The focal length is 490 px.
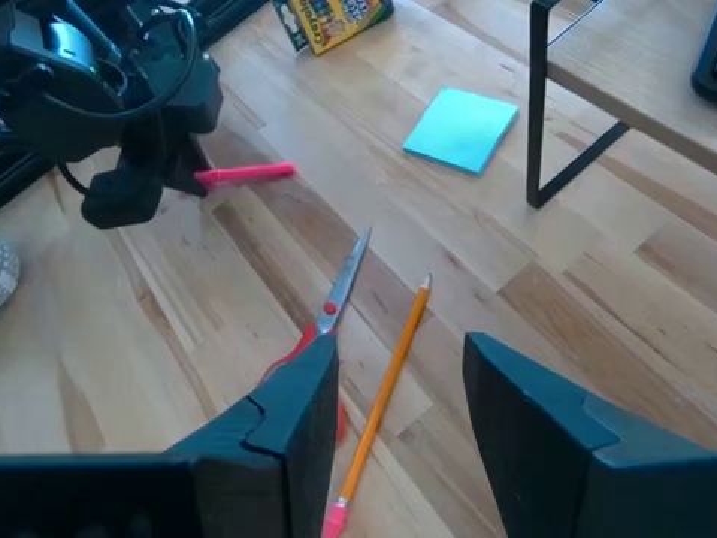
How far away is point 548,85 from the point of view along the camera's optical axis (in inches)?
17.14

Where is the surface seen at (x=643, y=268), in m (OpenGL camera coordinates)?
(0.202, 0.000, -0.340)

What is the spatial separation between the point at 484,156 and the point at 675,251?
162 mm

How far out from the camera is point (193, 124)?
37.9cm

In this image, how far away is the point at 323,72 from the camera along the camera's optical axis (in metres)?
0.53

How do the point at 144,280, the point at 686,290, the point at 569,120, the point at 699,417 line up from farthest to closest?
the point at 144,280 → the point at 569,120 → the point at 686,290 → the point at 699,417

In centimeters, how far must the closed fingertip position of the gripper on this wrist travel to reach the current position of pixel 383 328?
26.6

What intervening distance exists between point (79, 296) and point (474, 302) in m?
0.38

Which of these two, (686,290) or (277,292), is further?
(277,292)

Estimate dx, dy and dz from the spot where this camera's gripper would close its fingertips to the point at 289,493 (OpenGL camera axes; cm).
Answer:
(-2.0, -0.8, 5.1)

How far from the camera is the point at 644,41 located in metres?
0.24

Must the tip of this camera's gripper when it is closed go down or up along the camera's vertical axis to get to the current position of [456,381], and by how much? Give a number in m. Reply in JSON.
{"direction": "down", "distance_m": 0.061}

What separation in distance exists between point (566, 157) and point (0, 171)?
2.041ft

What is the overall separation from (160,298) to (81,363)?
0.299 ft

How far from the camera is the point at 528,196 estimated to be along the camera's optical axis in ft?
1.25

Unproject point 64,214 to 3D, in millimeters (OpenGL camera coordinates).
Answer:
(-325, 60, -534)

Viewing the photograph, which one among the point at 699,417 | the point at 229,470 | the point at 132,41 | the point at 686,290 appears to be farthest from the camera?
the point at 132,41

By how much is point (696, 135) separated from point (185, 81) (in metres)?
0.32

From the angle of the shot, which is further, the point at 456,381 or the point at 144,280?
the point at 144,280

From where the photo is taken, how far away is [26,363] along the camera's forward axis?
0.46 meters

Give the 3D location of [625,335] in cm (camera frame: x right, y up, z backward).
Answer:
(18.0, -4.5, -32.4)

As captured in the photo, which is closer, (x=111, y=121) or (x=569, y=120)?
(x=111, y=121)

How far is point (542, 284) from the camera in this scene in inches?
13.96

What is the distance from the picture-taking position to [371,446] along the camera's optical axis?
0.34 metres

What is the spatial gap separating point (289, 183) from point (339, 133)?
0.233 ft

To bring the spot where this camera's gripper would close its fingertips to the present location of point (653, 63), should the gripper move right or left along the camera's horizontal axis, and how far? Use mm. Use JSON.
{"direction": "right", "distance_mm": 135}

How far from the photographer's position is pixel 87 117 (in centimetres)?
29.1
